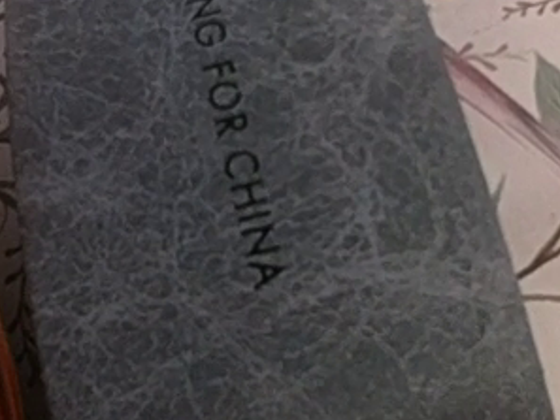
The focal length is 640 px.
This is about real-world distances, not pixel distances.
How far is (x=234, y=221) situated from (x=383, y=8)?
1.47 inches

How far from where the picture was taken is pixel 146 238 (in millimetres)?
83

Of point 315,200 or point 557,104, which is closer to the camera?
point 315,200

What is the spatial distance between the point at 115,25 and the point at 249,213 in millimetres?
35

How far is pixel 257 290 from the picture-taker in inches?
3.17

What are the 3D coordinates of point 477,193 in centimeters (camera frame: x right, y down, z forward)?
(2.6, -0.2, 8.2)

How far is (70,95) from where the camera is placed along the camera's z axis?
0.290 feet

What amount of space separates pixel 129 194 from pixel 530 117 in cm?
8.0

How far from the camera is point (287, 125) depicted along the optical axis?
0.085 m

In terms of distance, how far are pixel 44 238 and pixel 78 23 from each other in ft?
0.107

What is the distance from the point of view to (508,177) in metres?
0.117

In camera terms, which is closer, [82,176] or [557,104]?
[82,176]

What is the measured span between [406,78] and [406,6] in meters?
0.012

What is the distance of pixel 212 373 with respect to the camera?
0.258ft

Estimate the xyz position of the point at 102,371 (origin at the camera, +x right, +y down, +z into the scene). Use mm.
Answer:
(-23, 21, 79)

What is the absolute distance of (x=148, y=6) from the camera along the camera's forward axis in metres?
0.091

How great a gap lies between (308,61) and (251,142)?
14mm

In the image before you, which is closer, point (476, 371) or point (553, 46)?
point (476, 371)

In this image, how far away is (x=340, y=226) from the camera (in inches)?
3.23

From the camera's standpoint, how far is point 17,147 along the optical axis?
0.087 m

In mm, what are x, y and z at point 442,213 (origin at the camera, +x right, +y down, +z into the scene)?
(21, 1, 82)
